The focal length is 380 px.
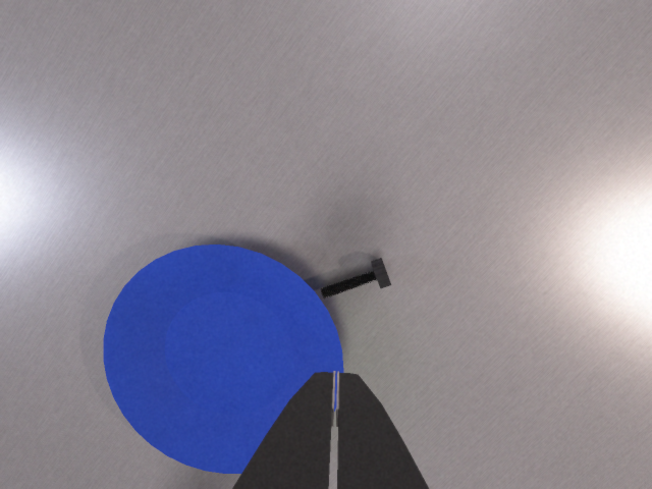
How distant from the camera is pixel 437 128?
242 mm

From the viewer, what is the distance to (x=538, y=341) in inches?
10.26

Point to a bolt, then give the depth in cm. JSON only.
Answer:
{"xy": [360, 279], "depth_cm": 25.0}

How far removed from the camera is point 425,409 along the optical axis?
275 millimetres

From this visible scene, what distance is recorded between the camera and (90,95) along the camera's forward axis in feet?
0.832

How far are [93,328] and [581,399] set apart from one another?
13.92 inches

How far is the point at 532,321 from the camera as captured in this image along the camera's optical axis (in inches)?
10.18

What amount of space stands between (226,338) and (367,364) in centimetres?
10.2

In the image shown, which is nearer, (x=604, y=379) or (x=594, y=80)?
(x=594, y=80)

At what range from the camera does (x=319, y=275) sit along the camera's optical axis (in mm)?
263

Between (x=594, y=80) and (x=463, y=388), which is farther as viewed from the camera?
(x=463, y=388)

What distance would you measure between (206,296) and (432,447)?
0.197 m

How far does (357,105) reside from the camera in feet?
0.797

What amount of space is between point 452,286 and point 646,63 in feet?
0.575

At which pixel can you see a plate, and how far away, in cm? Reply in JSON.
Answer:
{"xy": [214, 351], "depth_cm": 27.4}

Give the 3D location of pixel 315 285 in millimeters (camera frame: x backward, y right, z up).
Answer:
(-265, -7, -29)

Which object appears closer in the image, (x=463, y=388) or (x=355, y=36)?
(x=355, y=36)

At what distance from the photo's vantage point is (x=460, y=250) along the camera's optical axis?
25.4cm

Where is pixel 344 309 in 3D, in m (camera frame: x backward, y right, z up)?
(-0.266, 0.013, -0.045)
